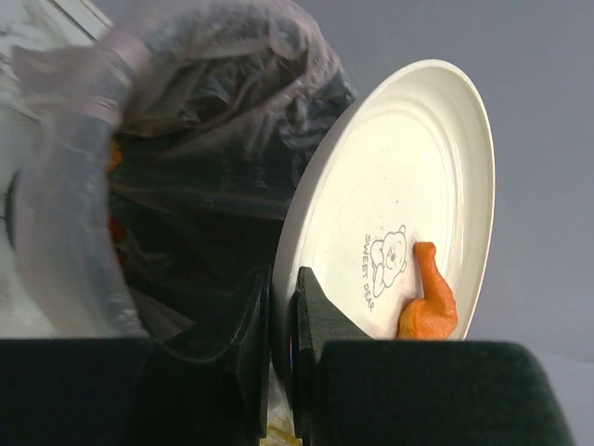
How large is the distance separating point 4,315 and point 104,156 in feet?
0.964

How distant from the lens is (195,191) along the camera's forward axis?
377 millimetres

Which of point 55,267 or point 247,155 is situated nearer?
point 55,267

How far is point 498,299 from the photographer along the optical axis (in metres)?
0.725

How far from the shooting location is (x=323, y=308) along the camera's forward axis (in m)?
0.095

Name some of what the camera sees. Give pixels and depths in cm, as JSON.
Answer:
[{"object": "orange scrap", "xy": [428, 301], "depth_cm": 22.4}, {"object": "white plate", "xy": [400, 177], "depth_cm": 19.5}, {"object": "bin liner", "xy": [186, 140], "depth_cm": 34.5}]

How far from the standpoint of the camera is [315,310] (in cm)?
9.3

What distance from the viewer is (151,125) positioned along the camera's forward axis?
12.57 inches

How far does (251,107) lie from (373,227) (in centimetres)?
16.6

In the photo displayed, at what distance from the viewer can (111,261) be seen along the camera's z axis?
146 mm

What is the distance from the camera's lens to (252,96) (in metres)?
0.283

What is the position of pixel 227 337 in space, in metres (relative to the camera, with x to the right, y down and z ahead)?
(-0.015, 0.023, 0.076)

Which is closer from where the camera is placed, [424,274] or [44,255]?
[44,255]

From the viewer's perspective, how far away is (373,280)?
191 mm

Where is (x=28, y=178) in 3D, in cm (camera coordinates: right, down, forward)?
(-11.5, -2.1, 15.2)

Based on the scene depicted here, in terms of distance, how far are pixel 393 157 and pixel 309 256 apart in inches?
2.95

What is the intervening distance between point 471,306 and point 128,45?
253 mm

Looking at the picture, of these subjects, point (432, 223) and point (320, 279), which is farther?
point (432, 223)
